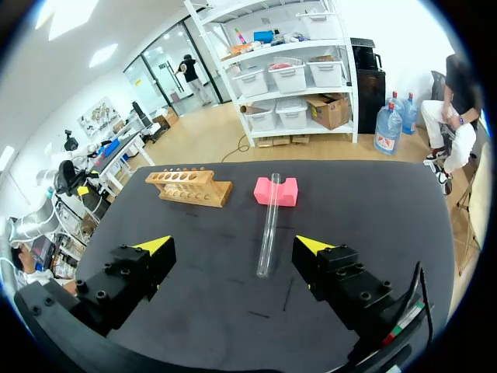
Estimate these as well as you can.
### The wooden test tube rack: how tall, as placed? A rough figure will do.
It stands 9 cm high.

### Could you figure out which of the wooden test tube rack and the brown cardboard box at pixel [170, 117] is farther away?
It would be the brown cardboard box.

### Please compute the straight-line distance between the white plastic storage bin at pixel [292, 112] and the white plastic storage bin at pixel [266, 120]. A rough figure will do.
They're about 29 cm apart.

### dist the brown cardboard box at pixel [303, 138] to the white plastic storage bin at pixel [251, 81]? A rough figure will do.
I'd say 76 cm.

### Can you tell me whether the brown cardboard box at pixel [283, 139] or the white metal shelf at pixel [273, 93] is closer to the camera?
The closer one is the white metal shelf.

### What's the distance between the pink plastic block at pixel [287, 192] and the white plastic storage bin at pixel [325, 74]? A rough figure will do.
Roughly 124 cm in a straight line.

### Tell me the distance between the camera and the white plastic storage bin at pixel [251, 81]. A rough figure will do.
That's 125 cm.

